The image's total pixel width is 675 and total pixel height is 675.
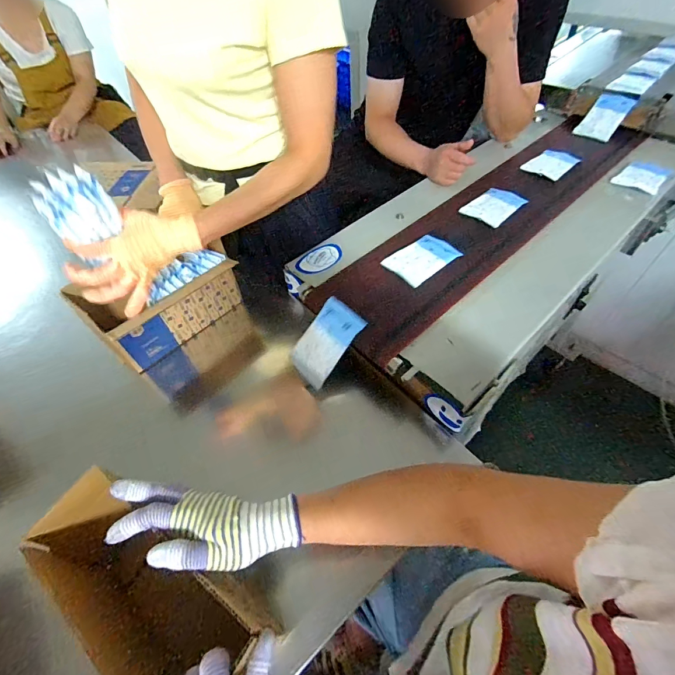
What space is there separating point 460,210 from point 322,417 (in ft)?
2.41

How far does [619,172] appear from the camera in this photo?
32.71 inches

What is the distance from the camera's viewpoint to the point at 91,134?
1447 mm

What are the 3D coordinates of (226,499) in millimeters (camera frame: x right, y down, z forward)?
(-120, 172, 398)

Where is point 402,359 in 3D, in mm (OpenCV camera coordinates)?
(99, 31, 567)

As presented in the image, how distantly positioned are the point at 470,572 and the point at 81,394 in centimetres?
98.2

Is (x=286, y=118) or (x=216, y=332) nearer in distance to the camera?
(x=286, y=118)

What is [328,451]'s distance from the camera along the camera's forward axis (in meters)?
1.19

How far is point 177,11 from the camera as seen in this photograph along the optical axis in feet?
1.42

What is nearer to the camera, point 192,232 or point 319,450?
point 192,232

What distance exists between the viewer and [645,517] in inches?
8.16

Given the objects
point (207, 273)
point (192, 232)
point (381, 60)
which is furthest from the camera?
point (381, 60)

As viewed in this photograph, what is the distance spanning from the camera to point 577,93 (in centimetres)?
99.9

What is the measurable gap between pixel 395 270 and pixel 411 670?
55.9 centimetres

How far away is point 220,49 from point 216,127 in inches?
3.97

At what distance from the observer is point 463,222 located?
76.4cm

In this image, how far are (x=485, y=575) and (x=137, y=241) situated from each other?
618 mm

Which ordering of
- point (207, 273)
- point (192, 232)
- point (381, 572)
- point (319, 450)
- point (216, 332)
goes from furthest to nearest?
point (319, 450), point (216, 332), point (207, 273), point (381, 572), point (192, 232)

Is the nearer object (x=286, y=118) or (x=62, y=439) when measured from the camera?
(x=286, y=118)

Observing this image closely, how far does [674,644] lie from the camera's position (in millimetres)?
186

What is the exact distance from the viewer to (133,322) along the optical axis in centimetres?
58.0

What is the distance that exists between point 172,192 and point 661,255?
1.41m

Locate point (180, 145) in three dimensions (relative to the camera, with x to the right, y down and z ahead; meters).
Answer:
(-0.257, -0.314, 0.569)
